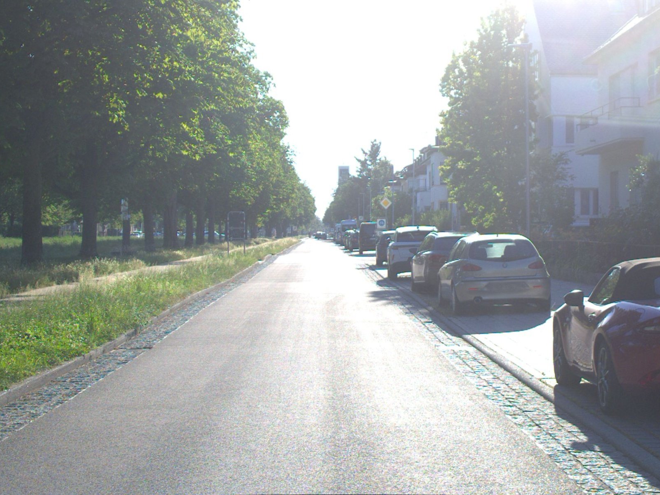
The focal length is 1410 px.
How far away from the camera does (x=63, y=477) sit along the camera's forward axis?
8.84 meters

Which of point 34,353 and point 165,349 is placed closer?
point 34,353

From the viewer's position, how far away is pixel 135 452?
977 cm

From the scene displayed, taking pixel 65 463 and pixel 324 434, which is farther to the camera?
pixel 324 434

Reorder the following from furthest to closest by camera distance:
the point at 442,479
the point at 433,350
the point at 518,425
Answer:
the point at 433,350 > the point at 518,425 > the point at 442,479

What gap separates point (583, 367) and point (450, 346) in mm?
5511

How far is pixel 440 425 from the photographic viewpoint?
1097 cm

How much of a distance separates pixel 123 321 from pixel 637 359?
36.0 feet

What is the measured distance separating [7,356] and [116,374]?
1.25 metres

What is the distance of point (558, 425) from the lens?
36.3 ft

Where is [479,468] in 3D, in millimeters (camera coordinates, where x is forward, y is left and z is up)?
(9083, -962, -1410)

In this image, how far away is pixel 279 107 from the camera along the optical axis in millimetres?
78922

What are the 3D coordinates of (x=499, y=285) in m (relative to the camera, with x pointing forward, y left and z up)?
(24.42, -2.93, -0.66)

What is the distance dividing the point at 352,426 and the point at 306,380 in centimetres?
337

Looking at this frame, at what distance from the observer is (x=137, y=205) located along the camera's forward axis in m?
62.7

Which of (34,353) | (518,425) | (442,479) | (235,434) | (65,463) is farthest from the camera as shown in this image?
(34,353)

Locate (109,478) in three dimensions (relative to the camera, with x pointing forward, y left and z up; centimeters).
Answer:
(885, 138, -144)

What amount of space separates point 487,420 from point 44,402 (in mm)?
4233

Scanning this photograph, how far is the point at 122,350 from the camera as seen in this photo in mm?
18350

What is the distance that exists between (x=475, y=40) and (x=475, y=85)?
1990 millimetres

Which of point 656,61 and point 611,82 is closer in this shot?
point 656,61

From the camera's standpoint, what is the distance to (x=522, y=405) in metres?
12.5

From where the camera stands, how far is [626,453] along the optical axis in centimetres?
974
